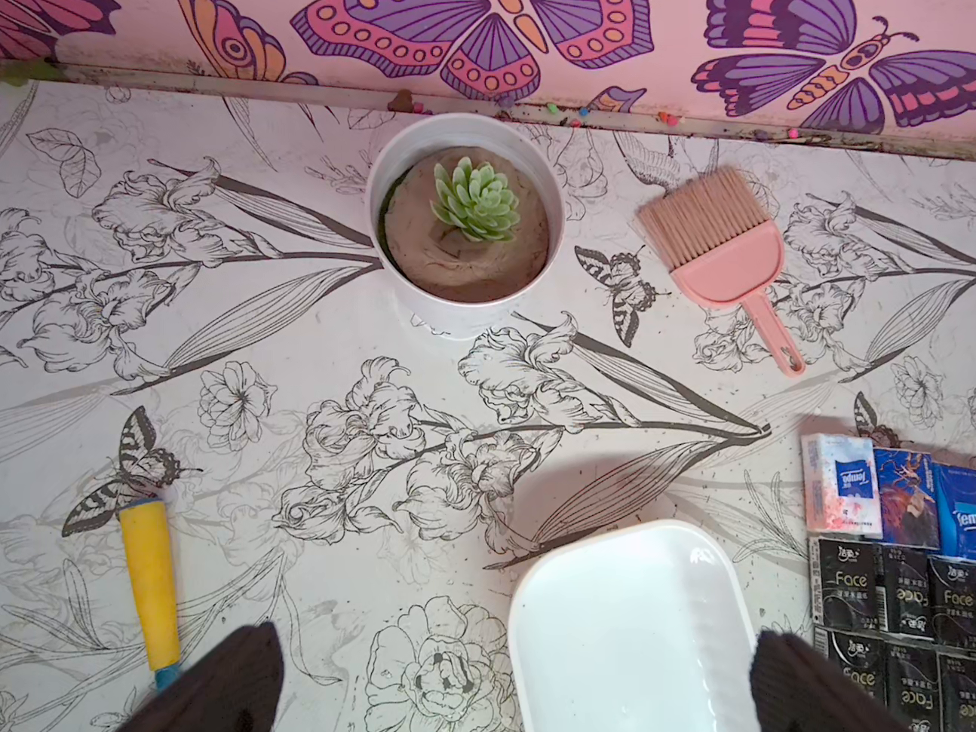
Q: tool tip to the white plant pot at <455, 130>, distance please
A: It's 0.324 m.
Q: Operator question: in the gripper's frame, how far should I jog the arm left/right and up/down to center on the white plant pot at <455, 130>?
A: The sideways and vertical offset from the gripper's axis to the white plant pot at <455, 130> is 0.047 m left and 0.069 m up.
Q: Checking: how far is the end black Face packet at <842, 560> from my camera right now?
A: 0.407 m, roughly.
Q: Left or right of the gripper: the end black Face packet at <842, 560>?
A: Looks like right.
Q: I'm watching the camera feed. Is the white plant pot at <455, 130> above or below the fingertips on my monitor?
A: The white plant pot at <455, 130> appears above the fingertips in the picture.
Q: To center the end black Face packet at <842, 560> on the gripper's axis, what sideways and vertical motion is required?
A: The gripper should go 0.255 m right and 0.222 m down.
